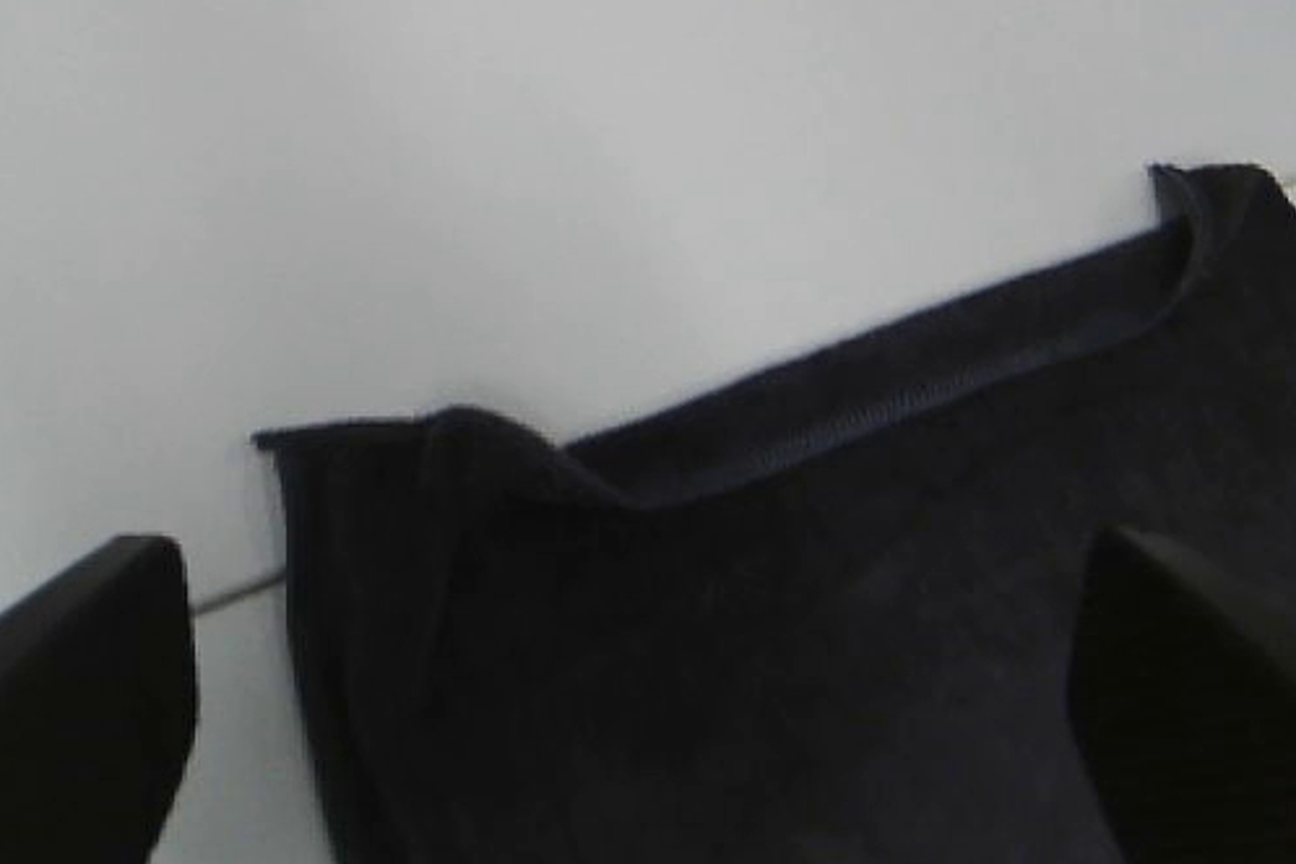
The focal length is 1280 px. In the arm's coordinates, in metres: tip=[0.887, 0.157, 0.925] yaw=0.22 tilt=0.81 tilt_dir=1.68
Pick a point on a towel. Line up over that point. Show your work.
Towel: at (901, 607)
Going straight down, the gripper lands at: (520, 782)
Offset right in the picture: about 0.095 m
Offset up in the picture: about 0.042 m
Picture right, in the arm's axes = (cos(yaw), sin(yaw)) = (cos(0.22), sin(0.22)) = (0.976, 0.218)
Picture up, in the arm's axes = (-sin(yaw), cos(yaw)) = (-0.218, 0.976)
Move = offset right * picture right + offset up * picture up = 0.095 * (0.976, 0.218) + 0.042 * (-0.218, 0.976) = (0.084, 0.062) m
Goal = tip + move = (0.887, 0.157) + (0.084, 0.062) = (0.971, 0.219) m
Distance to move = sqrt(0.084^2 + 0.062^2) = 0.104 m
Lined up before the move (within 0.02 m)? 0.104 >= 0.02, so no
